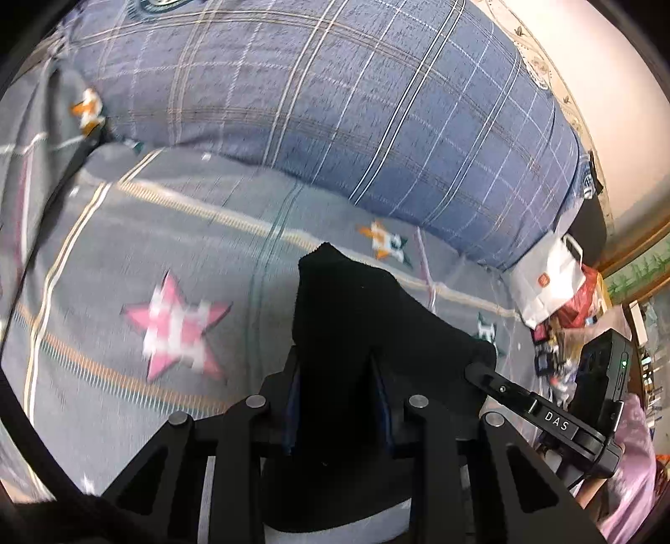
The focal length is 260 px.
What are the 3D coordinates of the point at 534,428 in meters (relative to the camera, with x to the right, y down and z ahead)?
(0.465, 0.329, 0.393)

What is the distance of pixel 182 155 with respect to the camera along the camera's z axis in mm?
280

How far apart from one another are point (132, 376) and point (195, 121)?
1.068 feet

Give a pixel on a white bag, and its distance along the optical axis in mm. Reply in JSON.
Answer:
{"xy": [549, 280], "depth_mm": 472}

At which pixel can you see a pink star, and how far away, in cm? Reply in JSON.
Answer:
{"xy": [180, 327], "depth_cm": 19.5}

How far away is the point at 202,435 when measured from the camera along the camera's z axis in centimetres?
6.5

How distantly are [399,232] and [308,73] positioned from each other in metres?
0.30

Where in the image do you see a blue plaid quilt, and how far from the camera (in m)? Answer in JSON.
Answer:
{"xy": [335, 105], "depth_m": 0.289}

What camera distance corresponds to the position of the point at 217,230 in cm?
25.4

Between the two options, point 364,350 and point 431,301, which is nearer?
point 364,350

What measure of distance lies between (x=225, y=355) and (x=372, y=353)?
148mm

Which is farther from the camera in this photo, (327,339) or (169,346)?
(169,346)

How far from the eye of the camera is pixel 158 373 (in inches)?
6.64

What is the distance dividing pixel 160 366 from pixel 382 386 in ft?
0.61

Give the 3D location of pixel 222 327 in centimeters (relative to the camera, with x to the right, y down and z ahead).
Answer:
(-9.9, 3.5, 21.4)

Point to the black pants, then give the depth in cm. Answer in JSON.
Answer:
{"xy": [356, 318], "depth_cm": 11.6}

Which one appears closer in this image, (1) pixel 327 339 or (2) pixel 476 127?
(1) pixel 327 339

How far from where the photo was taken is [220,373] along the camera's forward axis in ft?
0.64

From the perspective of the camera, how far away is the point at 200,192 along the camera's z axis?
0.863 ft

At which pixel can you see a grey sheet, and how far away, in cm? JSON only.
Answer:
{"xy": [126, 234], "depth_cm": 20.0}

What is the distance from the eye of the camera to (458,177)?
1.284 ft

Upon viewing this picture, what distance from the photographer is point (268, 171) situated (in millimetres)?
331
